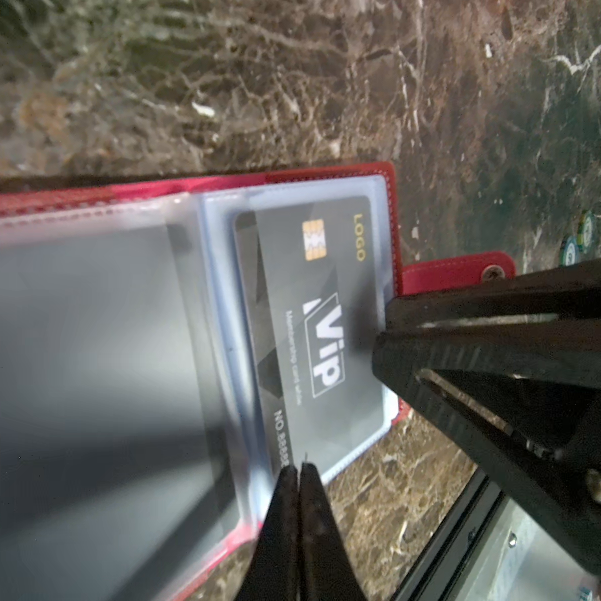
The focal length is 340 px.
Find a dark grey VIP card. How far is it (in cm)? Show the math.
Pixel: (307, 268)
Endpoints: (300, 205), (335, 464)
Span in the image = √((335 - 300)² + (464 - 205)²) = 261 px
Physical span ≈ 8.4 cm
Distance from the camera = focal length × physical span / span in the image = 340 × 8.4 / 261 = 10.9 cm
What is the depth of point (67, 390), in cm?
7.2
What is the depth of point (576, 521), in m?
0.089
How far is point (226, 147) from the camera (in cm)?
9.6
